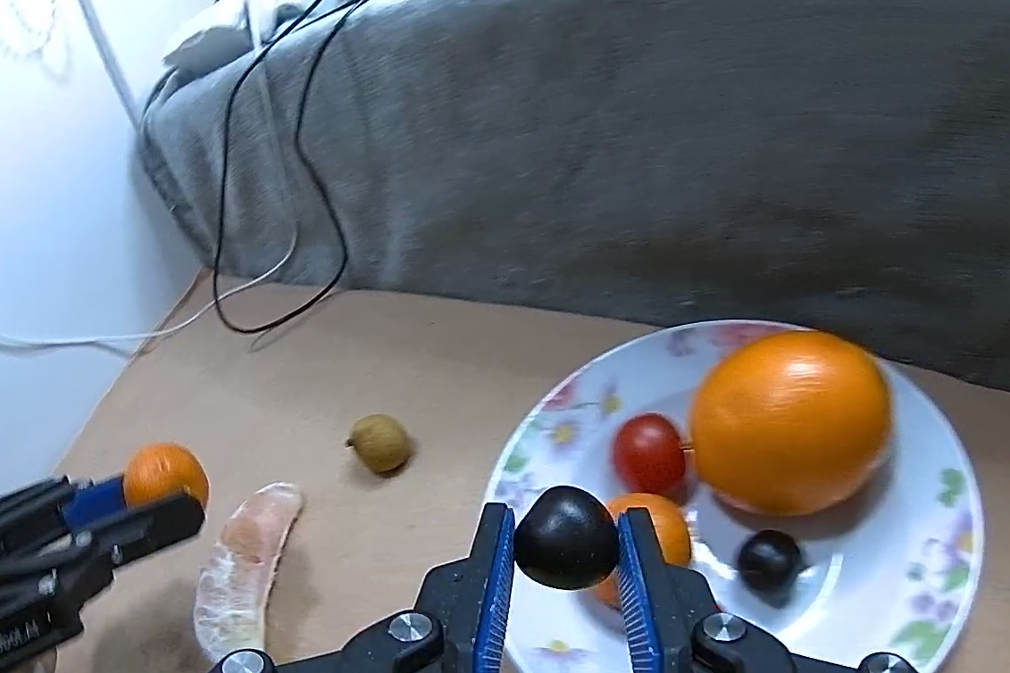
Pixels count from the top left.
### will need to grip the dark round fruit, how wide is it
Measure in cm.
2.3

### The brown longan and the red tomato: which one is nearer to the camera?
red tomato

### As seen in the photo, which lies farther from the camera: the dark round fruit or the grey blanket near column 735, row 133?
grey blanket

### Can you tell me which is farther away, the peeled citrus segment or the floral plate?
peeled citrus segment

